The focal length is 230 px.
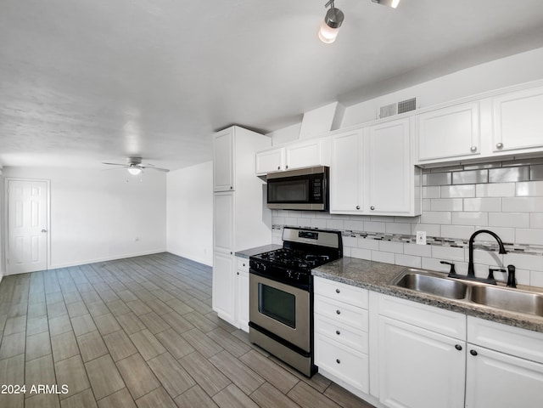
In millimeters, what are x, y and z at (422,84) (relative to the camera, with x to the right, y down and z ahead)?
(1336, -1057, 2021)

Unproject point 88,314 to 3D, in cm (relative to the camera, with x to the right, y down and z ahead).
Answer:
(-262, 157, 327)

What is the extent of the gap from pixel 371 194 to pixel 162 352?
8.72 feet

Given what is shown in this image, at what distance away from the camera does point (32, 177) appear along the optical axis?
533cm

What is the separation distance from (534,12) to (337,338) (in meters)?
2.44

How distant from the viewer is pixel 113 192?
249 inches

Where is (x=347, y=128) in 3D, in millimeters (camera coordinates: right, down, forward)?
(712, -704, 2137)

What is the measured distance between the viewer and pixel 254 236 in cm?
302

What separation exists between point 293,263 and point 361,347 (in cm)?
84

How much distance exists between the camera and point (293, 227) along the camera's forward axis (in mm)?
2914

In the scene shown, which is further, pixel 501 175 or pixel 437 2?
pixel 501 175

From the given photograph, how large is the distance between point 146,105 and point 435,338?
10.2 feet

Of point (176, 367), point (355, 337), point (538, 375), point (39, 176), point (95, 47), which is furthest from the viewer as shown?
point (39, 176)

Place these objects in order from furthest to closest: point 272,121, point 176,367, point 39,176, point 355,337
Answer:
point 39,176, point 272,121, point 176,367, point 355,337

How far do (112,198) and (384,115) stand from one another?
22.7 ft

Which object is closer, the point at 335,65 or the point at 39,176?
the point at 335,65

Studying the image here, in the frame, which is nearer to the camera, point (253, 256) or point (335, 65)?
point (335, 65)

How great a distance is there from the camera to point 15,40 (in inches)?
54.5

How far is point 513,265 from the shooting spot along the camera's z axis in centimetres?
163

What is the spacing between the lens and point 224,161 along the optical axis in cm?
295

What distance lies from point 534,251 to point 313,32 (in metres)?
2.10

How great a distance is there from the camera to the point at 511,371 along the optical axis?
3.99ft

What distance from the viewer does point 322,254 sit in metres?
2.59
